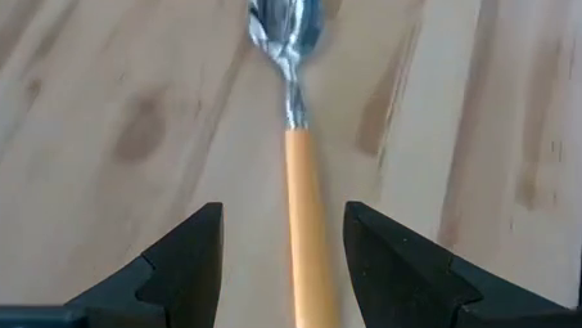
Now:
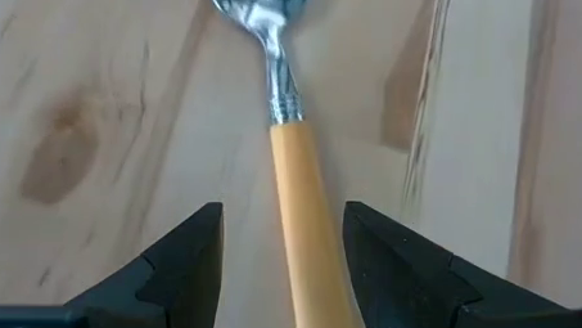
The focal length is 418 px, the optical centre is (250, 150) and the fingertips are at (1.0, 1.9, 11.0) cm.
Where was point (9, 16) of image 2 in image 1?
[113, 31]
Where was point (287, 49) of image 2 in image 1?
[299, 78]
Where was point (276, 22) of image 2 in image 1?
[294, 59]
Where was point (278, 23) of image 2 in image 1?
[295, 60]
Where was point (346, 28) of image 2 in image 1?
[340, 67]
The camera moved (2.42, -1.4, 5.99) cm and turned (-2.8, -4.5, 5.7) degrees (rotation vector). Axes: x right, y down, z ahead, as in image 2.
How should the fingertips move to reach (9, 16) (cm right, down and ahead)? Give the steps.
Match in image 1: (113, 31)
Lens distortion: small
Without the rotation = (113, 31) rotated by (2.8, 4.5, -5.7) degrees = (135, 24)
Disparity in x = 135 − 9 = 126 px
Pixels from centre = 135 − 250 = -115 px
Depth = (focal length × move right − pixels from centre × move ahead) ÷ disparity = (418 × 2.42 − (-115) × 5.99) ÷ 126 = (1011.56 − (-688.85)) ÷ 126 = 1700.41 ÷ 126 = 13.5 cm
Right of the camera = (x − centre x) × depth ÷ focal length = (9 − 250) × 13.5 ÷ 418 = -7.8 cm
Down from the camera = (y − centre y) × depth ÷ focal length = (16 − 150) × 13.5 ÷ 418 = -4.3 cm
From the fingertips = (right, down, depth) − fingertips = (-7.8, -4.3, 13.5) − (1.0, 1.9, 11.0) = (-8.8, -6.2, 2.5) cm
Would the fingertips close on that exact spot? no
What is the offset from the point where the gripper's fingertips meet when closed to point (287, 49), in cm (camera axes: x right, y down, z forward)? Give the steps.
Match in image 1: (299, 78)
Lens distortion: small
Without the rotation = (299, 78) rotated by (2.8, 4.5, -5.7) degrees = (325, 50)
Disparity in x = 325 − 287 = 38 px
Pixels from centre = 325 − 250 = 75 px
Depth = (focal length × move right − pixels from centre × move ahead) ÷ disparity = (418 × 2.42 − 75 × 5.99) ÷ 38 = (1011.56 − 449.25) ÷ 38 = 562.31 ÷ 38 = 14.8 cm
Right of the camera = (x − centre x) × depth ÷ focal length = (287 − 250) × 14.8 ÷ 418 = 1.3 cm
Down from the camera = (y − centre y) × depth ÷ focal length = (49 − 150) × 14.8 ÷ 418 = -3.6 cm
From the fingertips = (right, down, depth) − fingertips = (1.3, -3.6, 14.8) − (1.0, 1.9, 11.0) = (0.3, -5.5, 3.8) cm
Would the fingertips close on that exact spot? no
